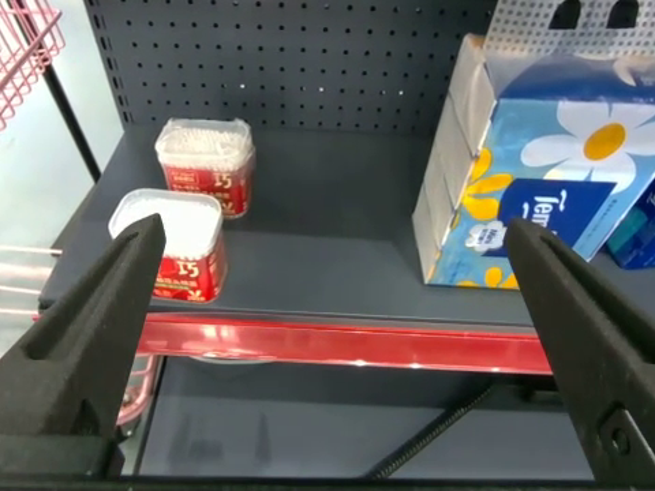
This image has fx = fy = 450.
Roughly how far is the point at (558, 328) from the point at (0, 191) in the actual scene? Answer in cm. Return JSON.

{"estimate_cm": 146.3}

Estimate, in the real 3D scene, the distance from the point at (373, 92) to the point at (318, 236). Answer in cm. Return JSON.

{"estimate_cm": 20.7}

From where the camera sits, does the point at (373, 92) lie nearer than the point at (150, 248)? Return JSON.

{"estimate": false}

